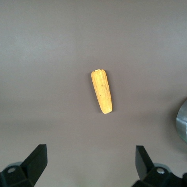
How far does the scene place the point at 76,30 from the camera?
20.31 inches

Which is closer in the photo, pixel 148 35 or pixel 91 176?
pixel 148 35

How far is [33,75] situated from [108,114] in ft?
1.022

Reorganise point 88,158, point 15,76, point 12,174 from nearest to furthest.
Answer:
point 12,174 < point 15,76 < point 88,158

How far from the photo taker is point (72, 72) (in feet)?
1.794

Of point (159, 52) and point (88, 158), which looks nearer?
point (159, 52)

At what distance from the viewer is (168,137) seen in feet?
1.869

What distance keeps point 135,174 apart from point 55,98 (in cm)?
45.0

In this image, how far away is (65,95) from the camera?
1.858 feet

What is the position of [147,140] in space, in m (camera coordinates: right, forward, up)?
(0.214, 0.578, -0.185)

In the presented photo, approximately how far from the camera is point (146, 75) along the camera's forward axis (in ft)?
1.733

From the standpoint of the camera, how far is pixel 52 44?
0.532m

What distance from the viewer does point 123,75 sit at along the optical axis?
0.535 meters

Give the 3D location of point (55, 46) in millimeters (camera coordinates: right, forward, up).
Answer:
(-130, 532, 163)

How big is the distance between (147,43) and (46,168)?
0.628 metres

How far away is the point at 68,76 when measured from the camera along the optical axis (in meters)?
0.552

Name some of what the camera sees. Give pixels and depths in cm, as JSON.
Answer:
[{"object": "corn", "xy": [102, 91], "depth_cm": 51.1}]

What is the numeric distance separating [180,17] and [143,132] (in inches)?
16.76
